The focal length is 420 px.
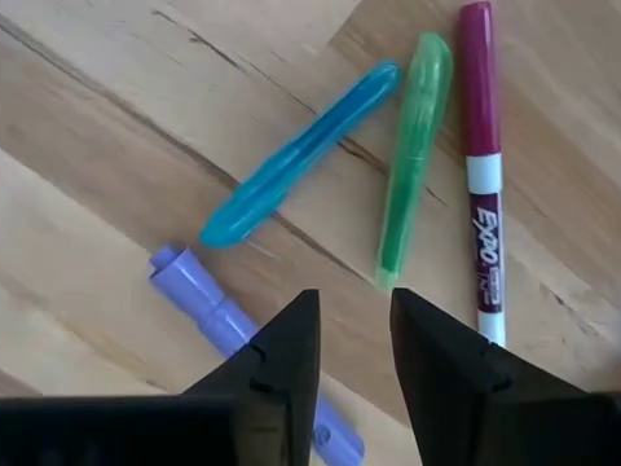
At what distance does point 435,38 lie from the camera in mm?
133

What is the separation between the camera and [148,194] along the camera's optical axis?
15.7cm

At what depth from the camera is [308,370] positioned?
0.078m

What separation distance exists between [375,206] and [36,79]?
12.6 cm

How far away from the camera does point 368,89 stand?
0.139m

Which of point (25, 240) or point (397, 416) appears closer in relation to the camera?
point (25, 240)

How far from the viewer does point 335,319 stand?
17.5cm

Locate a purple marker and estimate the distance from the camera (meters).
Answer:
(205, 300), 0.156 meters

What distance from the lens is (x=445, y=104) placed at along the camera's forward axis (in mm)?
144

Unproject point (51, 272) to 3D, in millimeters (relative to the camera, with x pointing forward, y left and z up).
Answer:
(167, 103, -16)

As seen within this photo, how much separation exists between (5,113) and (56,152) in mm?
20

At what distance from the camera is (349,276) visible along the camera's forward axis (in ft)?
0.552

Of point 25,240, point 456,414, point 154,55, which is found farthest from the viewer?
point 25,240

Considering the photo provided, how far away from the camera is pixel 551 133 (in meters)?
0.150

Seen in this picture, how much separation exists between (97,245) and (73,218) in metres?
0.013

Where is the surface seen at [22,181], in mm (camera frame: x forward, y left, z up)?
(154, 106, 19)

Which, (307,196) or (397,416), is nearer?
(307,196)

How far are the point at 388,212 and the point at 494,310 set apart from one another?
5.8cm
